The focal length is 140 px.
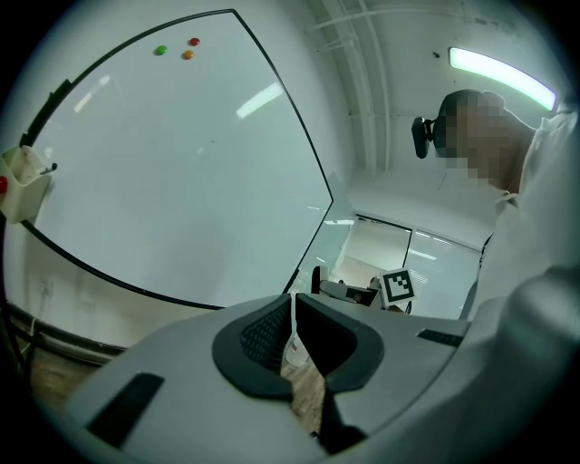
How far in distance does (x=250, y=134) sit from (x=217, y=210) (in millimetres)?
281

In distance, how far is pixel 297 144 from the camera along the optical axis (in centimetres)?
57.9

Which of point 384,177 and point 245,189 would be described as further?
point 384,177

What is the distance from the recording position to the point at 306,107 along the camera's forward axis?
1020 millimetres

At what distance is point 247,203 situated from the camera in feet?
1.560

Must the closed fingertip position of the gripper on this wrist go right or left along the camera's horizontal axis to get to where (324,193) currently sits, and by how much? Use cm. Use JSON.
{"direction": "right", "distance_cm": 20.6}

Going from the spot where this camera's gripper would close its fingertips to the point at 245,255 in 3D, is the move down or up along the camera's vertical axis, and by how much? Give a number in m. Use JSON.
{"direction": "down", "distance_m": 0.048}

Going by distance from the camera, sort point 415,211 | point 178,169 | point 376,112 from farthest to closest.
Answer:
1. point 415,211
2. point 376,112
3. point 178,169

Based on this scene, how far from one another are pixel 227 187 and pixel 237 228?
5.89 inches

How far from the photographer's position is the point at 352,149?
216.1cm

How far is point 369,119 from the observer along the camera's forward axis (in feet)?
4.430

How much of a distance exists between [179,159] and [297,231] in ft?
2.030

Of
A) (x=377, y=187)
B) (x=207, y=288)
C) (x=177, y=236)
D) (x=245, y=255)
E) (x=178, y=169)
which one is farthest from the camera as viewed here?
(x=377, y=187)

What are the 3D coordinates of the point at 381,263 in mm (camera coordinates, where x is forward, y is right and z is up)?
(2164, 1592, -603)

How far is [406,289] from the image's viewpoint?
0.198m

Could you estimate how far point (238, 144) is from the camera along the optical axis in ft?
1.260

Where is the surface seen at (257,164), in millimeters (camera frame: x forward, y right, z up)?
(461, -127, 237)

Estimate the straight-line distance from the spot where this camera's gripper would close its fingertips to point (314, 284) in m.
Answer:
0.206

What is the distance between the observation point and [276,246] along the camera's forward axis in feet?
2.177

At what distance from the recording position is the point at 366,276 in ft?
7.125

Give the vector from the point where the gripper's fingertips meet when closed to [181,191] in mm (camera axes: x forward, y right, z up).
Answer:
(191, -306, 155)

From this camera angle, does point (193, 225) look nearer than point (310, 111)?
Yes

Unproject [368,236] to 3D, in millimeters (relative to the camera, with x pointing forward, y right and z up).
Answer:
(2397, 1426, -139)

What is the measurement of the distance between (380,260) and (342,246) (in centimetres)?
86.1

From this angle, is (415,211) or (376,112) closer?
(376,112)

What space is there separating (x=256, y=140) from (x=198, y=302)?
618 mm

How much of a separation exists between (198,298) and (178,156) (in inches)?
18.14
